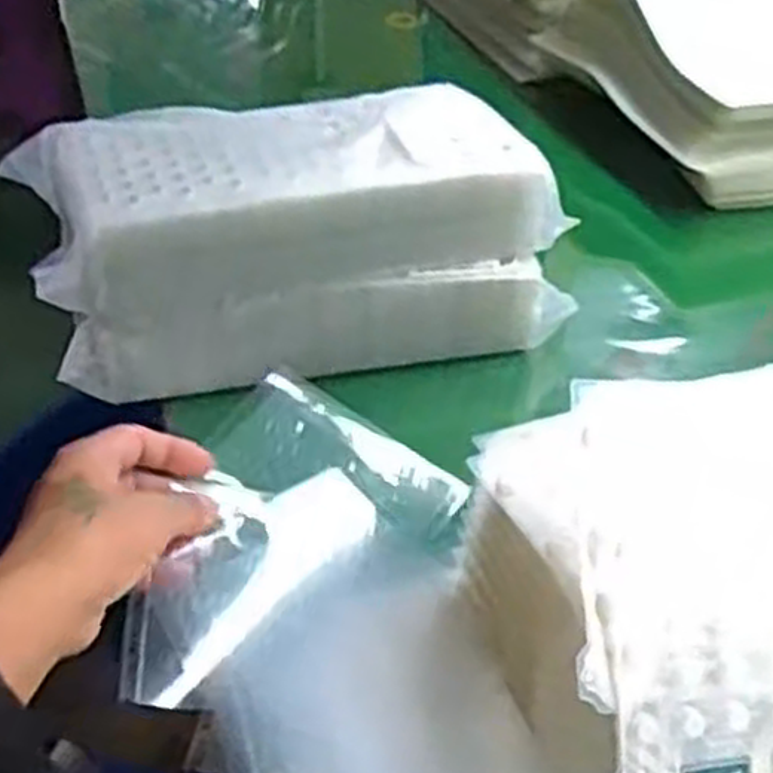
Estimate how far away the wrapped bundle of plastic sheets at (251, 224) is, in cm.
64.7
